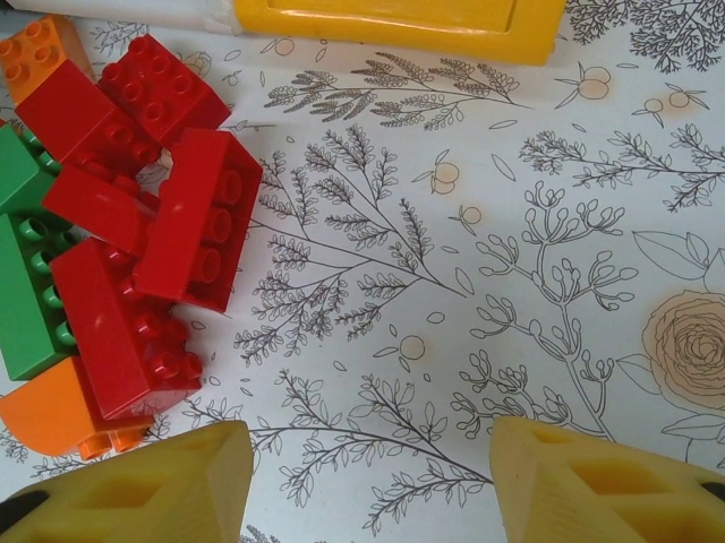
**Quick question: the green brick at x=36, y=338 or the small red lego at x=170, y=101, which is farther from the gripper's fingertips?**
the small red lego

**What vertical direction in the picture is the orange lego at x=51, y=415 from the small red lego at x=170, y=101, up or down?**
down

**Tell me if the orange lego at x=51, y=415 is on the left or right side of the fingertips as seen in the image.**
left

**Would the fingertips undershoot the level of the orange lego at x=51, y=415 were the gripper moved 2 cm forward along its axis? Reply YES or NO.**
YES

